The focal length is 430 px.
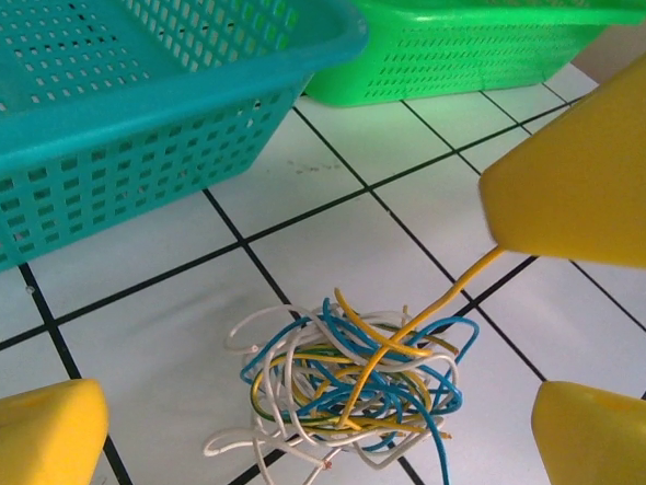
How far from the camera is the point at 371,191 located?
294 millimetres

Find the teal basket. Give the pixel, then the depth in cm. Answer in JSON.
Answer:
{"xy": [128, 123], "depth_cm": 12.7}

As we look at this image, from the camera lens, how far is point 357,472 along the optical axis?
18.7cm

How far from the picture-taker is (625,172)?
0.065m

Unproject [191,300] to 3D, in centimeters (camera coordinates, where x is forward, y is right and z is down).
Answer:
(21.1, -6.5, 2.9)

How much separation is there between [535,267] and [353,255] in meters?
0.133

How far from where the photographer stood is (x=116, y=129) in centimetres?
12.6

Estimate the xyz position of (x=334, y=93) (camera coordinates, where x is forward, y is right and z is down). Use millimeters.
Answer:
(321, 8, -110)

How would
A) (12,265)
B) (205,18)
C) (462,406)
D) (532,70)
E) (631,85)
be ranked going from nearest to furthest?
(631,85) < (12,265) < (462,406) < (205,18) < (532,70)

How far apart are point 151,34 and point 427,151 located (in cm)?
22.0

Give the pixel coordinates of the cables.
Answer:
[347,401]

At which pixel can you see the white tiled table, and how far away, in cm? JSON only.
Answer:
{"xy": [326, 189], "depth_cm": 28.3}

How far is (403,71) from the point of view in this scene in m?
0.317

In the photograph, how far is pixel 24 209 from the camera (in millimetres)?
157

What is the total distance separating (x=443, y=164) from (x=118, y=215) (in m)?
0.234

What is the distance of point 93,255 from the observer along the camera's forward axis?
210mm

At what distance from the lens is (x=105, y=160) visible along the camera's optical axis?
161 mm

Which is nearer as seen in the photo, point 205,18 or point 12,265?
point 12,265

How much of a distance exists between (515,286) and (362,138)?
0.148m
